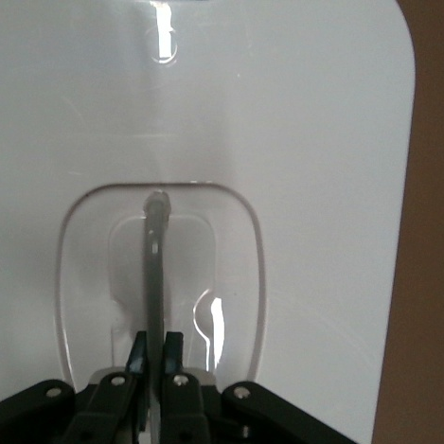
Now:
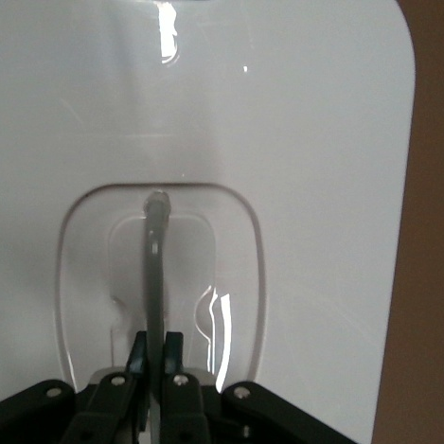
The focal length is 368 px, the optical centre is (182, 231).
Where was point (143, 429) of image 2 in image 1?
on the gripper
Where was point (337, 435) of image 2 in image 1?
on the gripper
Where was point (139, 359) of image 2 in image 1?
on the gripper
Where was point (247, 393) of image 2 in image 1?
on the gripper
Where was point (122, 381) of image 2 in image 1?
on the gripper
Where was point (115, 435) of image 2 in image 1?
on the gripper
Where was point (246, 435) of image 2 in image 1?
on the gripper
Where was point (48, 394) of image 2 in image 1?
on the gripper
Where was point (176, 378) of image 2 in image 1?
on the gripper
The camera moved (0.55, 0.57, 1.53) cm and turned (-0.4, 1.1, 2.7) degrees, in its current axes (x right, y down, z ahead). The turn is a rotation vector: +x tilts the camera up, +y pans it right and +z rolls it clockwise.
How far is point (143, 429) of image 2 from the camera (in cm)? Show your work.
Match in image 1: it moves with the camera, so can't triangulate
Depth by eye ≈ 13.6 cm
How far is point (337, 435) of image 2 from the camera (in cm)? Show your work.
Match in image 1: it moves with the camera, so can't triangulate
Depth by eye ≈ 9.2 cm
